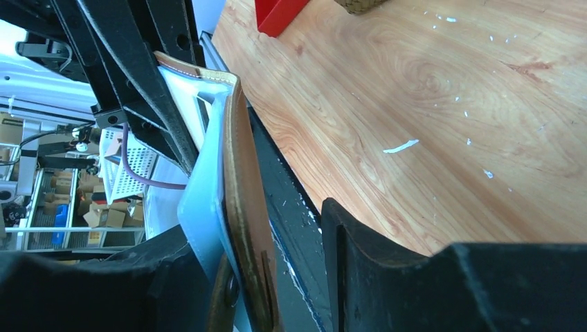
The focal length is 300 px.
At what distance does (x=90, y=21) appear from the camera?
14.4 cm

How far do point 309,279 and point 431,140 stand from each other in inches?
7.48

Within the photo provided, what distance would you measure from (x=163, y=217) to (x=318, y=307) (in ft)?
1.935

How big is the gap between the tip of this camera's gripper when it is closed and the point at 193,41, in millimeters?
105

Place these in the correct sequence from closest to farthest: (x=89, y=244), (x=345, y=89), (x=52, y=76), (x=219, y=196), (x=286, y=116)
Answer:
(x=219, y=196) → (x=345, y=89) → (x=286, y=116) → (x=52, y=76) → (x=89, y=244)

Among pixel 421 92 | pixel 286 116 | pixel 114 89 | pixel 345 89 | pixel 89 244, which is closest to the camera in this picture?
pixel 114 89

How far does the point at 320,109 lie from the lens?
34.1 centimetres

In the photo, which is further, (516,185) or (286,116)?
(286,116)

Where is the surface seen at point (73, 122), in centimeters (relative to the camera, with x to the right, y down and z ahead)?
(-53.2, -10.3, 72.0)

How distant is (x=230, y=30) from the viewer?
587mm

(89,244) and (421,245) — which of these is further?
(89,244)

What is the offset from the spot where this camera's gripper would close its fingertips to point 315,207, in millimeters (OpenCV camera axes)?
(34, 30, 180)

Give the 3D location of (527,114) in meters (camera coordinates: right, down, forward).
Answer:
(0.149, -0.031, 0.185)

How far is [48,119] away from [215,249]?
830mm

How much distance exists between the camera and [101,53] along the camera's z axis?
0.163 meters

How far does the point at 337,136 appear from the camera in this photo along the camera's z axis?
31.5 centimetres

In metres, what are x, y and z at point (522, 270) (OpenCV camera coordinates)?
(0.025, 0.012, 0.032)

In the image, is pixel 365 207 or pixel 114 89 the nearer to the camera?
pixel 114 89

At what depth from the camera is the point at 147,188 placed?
0.946m

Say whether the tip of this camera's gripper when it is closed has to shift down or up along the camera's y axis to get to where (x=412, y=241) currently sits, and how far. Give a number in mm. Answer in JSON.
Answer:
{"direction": "down", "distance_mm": 43}

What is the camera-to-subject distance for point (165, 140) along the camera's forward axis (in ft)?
0.635

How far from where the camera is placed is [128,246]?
12.928ft

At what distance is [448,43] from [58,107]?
0.810m

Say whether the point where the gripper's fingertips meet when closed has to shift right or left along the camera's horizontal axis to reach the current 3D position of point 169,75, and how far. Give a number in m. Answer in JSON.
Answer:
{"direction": "left", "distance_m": 0.054}

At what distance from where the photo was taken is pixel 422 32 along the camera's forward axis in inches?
9.87

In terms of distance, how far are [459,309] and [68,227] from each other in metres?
4.566
